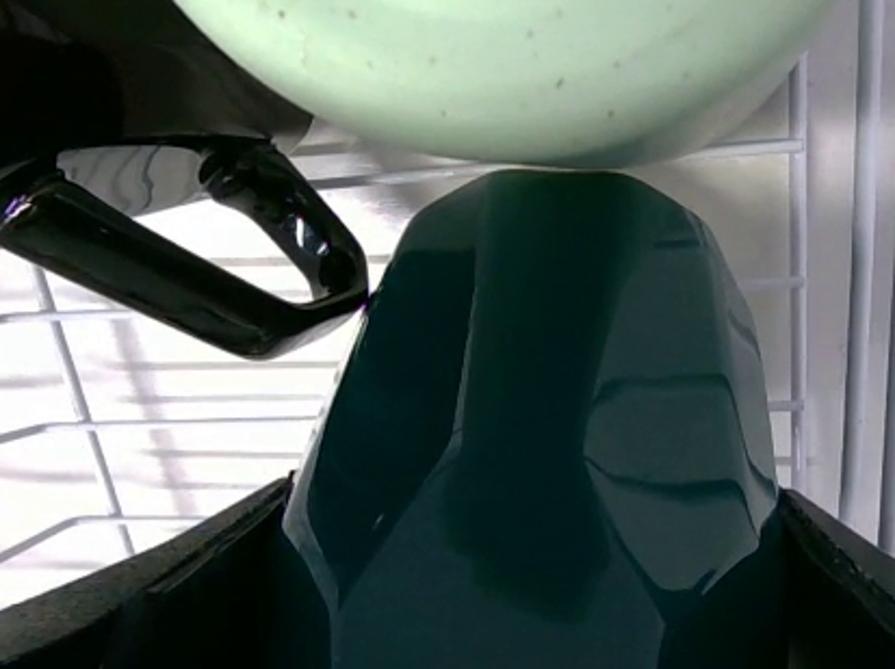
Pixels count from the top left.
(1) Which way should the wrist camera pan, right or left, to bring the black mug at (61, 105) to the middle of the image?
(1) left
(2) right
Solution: 1
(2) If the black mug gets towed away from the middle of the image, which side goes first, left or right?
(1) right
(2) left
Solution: 2
